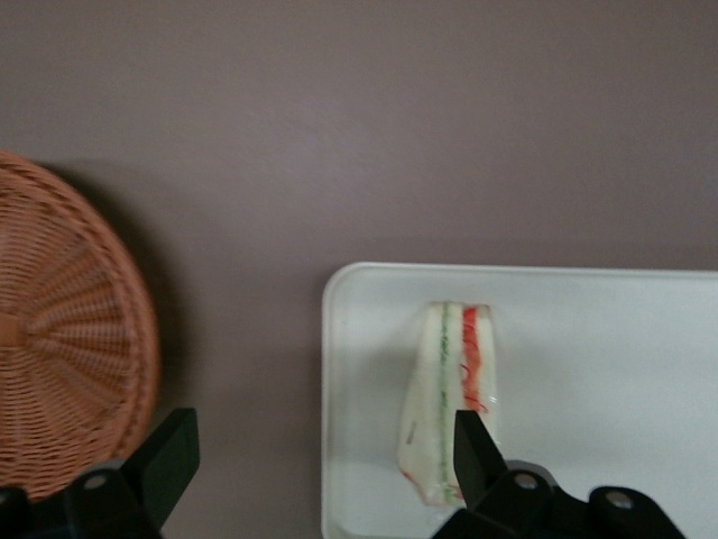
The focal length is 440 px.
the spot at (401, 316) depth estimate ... 356mm
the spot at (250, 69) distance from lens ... 336mm
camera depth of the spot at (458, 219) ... 344mm
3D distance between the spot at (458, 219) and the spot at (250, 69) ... 200mm
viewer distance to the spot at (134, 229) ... 357mm
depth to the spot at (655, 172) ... 331mm
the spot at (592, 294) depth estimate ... 345mm
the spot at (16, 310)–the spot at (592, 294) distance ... 469mm
